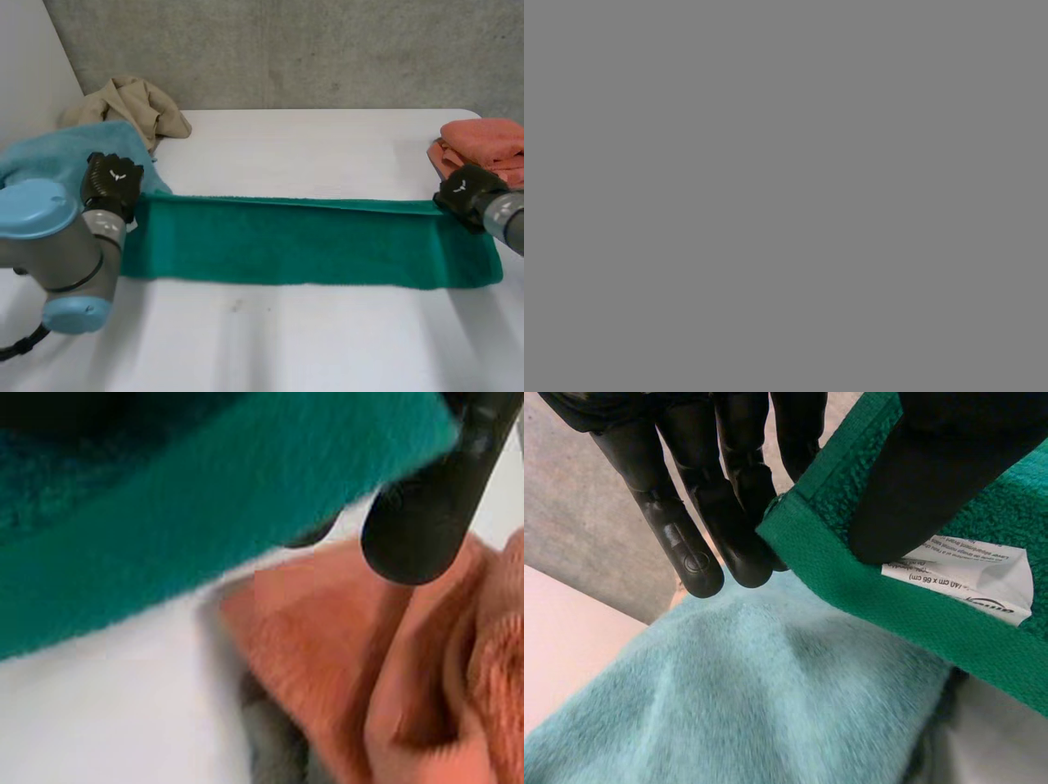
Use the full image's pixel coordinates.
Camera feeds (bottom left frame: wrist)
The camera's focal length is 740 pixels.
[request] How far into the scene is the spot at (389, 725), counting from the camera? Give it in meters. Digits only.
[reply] 0.216
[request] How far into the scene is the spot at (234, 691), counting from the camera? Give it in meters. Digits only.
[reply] 0.271
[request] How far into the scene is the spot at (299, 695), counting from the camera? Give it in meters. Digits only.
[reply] 0.227
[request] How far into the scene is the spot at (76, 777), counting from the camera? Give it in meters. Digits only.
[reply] 0.212
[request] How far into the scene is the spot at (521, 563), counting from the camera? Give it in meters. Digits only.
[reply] 0.287
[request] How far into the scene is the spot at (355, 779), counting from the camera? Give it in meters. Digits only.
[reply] 0.222
